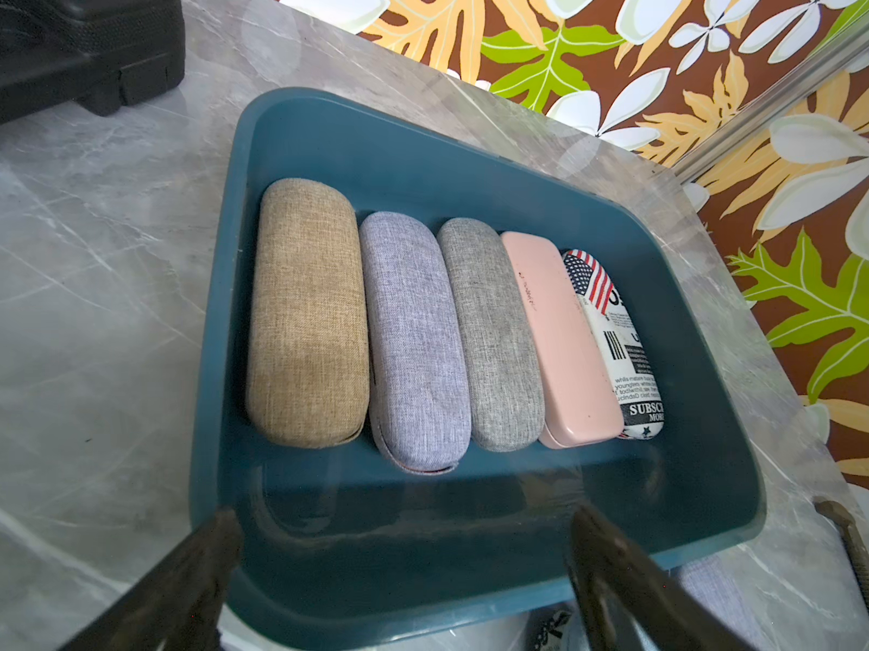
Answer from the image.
TCP vertical move in camera frame for the dark teal storage box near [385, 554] = Down.
forward distance from fingertips along the tool axis to the dark teal storage box = 2 in.
